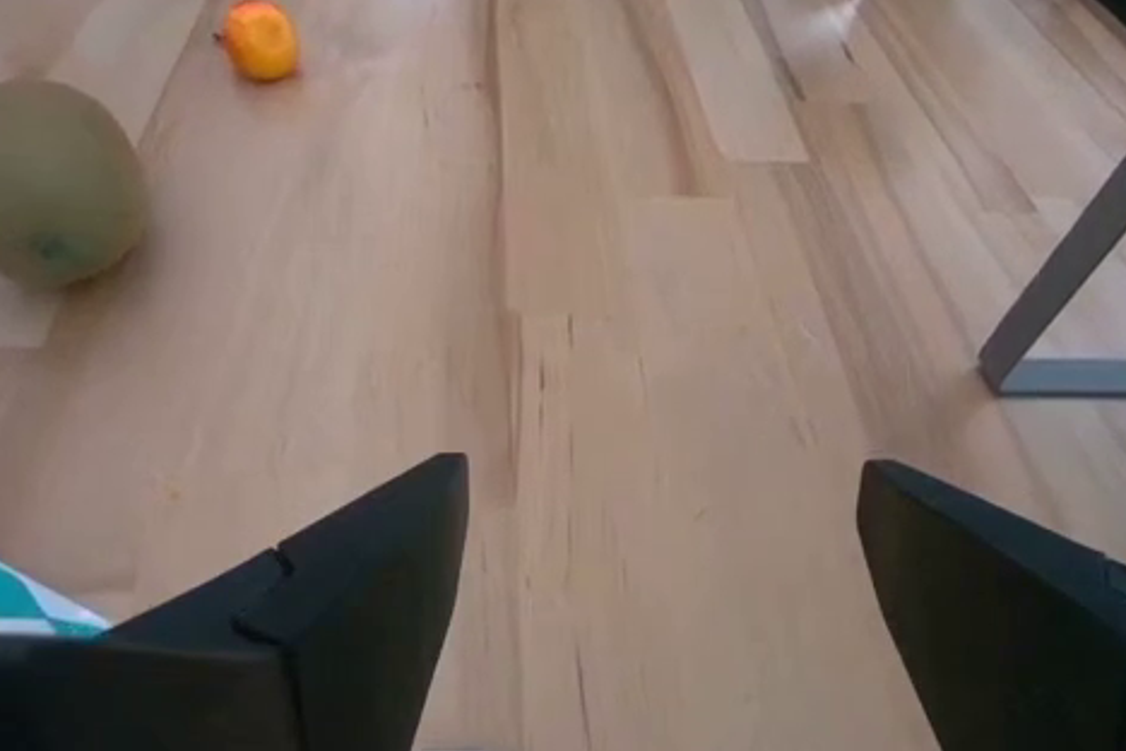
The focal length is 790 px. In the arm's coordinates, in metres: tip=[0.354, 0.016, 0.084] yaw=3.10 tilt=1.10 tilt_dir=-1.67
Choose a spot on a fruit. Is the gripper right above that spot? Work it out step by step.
Fruit: at (32, 169)
Going straight down, the gripper lands at: (609, 720)
Gap right in the picture ≈ -0.166 m
Gap up in the picture ≈ 0.124 m
Picture right, in the arm's axes = (cos(yaw), sin(yaw)) = (cos(3.10), sin(3.10)) = (-0.999, 0.042)
Picture up, in the arm's axes = (-sin(yaw), cos(yaw)) = (-0.042, -0.999)
Move = gap right * picture right + gap up * picture up = -0.166 * (-0.999, 0.042) + 0.124 * (-0.042, -0.999) = (0.161, -0.131) m
New position = tip + move = (0.354, 0.016) + (0.161, -0.131) = (0.515, -0.115) m
Distance to move = sqrt(0.161^2 + (-0.131)^2) = 0.208 m
Lined up (within 0.02 m)? 0.208 >= 0.02, so no
